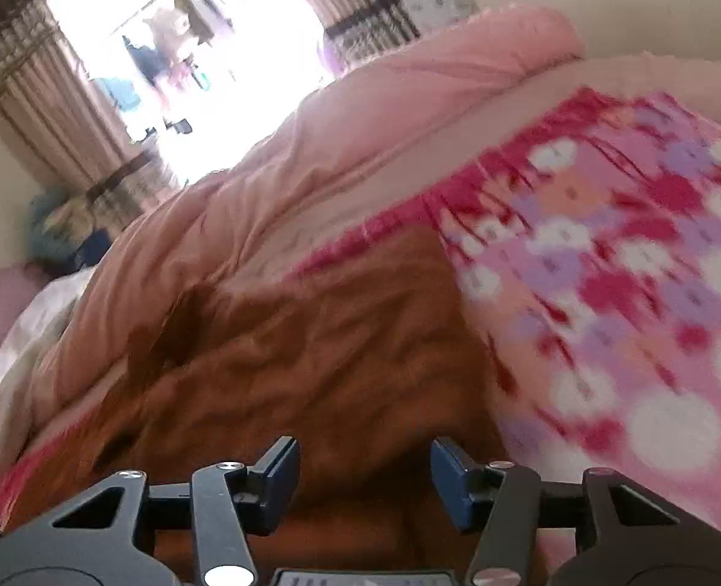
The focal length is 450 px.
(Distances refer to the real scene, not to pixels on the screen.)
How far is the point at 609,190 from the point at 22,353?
3.749ft

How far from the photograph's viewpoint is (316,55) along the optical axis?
2431 mm

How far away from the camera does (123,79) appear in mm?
2495

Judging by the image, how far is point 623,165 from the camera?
0.33 meters

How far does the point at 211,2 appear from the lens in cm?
242.1

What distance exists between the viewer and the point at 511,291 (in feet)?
0.98

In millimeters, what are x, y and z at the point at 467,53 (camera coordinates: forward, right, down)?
(717, 186, -428)

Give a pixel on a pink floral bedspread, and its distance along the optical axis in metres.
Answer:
[636, 271], 0.246 metres

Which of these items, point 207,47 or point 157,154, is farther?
point 207,47

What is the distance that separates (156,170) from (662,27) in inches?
90.82

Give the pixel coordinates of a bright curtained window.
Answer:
(192, 33)

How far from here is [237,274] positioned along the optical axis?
29.80 inches

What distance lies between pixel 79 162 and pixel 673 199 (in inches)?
103.81

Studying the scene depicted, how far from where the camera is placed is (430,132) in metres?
0.74

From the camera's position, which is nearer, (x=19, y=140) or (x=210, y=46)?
(x=19, y=140)

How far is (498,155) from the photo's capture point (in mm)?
447

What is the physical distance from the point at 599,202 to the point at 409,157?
413 millimetres

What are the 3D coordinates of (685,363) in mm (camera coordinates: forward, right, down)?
(182, 160, 30)

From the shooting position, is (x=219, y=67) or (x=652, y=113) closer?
(x=652, y=113)
